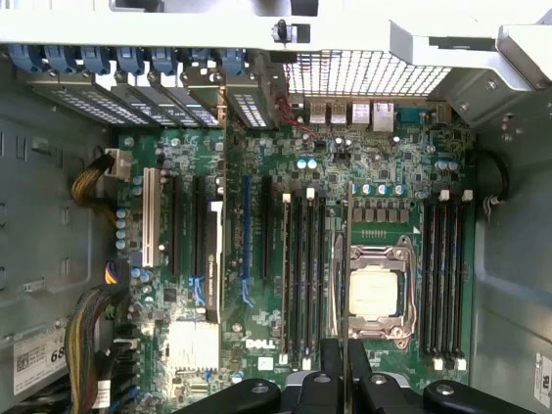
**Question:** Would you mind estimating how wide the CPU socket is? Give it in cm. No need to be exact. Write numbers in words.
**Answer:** Six centimetres.

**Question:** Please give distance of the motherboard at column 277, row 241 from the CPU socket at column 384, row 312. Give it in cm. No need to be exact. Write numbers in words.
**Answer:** Eleven centimetres.

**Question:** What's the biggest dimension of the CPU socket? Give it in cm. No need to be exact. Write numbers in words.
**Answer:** Eight centimetres.

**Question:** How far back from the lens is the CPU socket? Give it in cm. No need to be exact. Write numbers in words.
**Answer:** Thirty-four centimetres.

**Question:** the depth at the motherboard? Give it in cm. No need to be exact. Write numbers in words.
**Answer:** Thirty-five centimetres.

